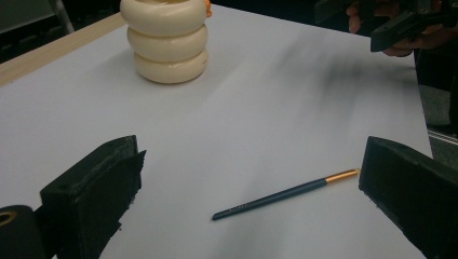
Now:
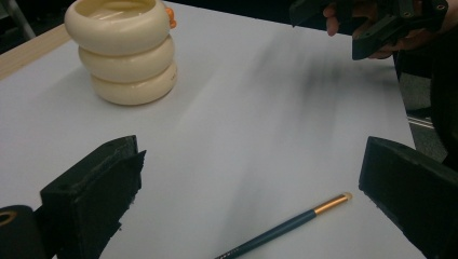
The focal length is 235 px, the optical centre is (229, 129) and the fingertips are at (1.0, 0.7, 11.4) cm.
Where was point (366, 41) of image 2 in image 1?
[384, 34]
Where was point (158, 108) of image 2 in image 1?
[189, 88]
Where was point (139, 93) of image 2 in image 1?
[175, 73]
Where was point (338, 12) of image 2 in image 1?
[361, 11]
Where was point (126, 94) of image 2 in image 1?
[164, 73]
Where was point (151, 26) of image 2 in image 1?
[191, 13]
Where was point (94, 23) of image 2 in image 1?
[145, 6]
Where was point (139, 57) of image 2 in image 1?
[178, 40]
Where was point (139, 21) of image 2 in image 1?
[181, 7]
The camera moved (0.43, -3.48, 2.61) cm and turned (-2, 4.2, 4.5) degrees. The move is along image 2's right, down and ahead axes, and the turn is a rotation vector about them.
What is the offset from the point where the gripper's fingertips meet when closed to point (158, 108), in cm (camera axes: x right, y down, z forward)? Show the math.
In image 1: (189, 88)
Lens distortion: small
Corrected for the turn = (189, 88) rotated by (2, -4.2, -4.5) degrees = (167, 83)
Parallax in y = 83 - 108 = -25 px
Pixels from centre = 83 - 129 = -46 px
Depth = (focal length × move down - pixels from centre × move ahead) / parallax = (235 × (-3.48) - (-46) × 2.61) / (-25) = (-817.8 - (-120.06)) / (-25) = -697.74 / (-25) = 27.9 cm
Right of the camera = (x - centre x) × depth / focal length = (158 - 229) × 27.9 / 235 = -8.4 cm
Down from the camera = (y - centre y) × depth / focal length = (108 - 129) × 27.9 / 235 = -2.5 cm
Offset = (right, down, depth) - fingertips = (-8.4, -2.5, 27.9) - (1.0, 0.7, 11.4) = (-9.4, -3.2, 16.5) cm
Between the fingers? no
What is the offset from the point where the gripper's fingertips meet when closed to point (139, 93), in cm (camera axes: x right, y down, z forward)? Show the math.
In image 1: (175, 73)
Lens distortion: small
Corrected for the turn = (175, 73) rotated by (2, -4.2, -4.5) degrees = (151, 68)
Parallax in y = 68 - 93 = -25 px
Pixels from centre = 68 - 129 = -61 px
Depth = (focal length × move down - pixels from centre × move ahead) / parallax = (235 × (-3.48) - (-61) × 2.61) / (-25) = (-817.8 - (-159.21)) / (-25) = -658.59 / (-25) = 26.3 cm
Right of the camera = (x - centre x) × depth / focal length = (139 - 229) × 26.3 / 235 = -10.1 cm
Down from the camera = (y - centre y) × depth / focal length = (93 - 129) × 26.3 / 235 = -4.0 cm
Offset = (right, down, depth) - fingertips = (-10.1, -4.0, 26.3) - (1.0, 0.7, 11.4) = (-11.1, -4.7, 14.9) cm
Between the fingers? no
